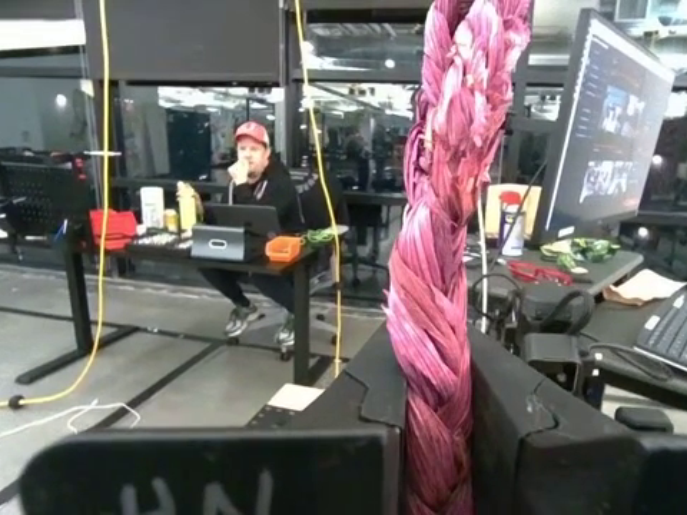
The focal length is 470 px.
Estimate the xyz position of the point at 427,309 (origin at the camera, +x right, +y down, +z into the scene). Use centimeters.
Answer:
(1.4, 0.9, 7.5)

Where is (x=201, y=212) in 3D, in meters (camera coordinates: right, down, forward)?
(-0.739, -0.235, 2.516)

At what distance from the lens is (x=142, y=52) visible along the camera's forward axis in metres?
2.67

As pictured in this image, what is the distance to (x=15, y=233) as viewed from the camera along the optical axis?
2340 mm

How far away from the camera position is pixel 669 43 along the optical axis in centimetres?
291.0

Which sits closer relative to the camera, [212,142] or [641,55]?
[641,55]

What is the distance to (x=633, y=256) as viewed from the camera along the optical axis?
135.1 centimetres

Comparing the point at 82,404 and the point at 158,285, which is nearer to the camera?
the point at 82,404

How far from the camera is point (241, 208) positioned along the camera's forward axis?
2332mm

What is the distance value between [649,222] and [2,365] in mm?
4288

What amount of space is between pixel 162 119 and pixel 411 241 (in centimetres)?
381.5

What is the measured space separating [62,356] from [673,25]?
14.571ft

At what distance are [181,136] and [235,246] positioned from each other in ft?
5.44

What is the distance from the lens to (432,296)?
7.5cm

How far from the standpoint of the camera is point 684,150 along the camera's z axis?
2996 millimetres

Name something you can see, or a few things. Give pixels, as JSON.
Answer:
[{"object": "purple string", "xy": [447, 258]}]

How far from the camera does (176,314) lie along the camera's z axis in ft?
12.22

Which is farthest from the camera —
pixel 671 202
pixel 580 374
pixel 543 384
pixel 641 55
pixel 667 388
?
pixel 671 202
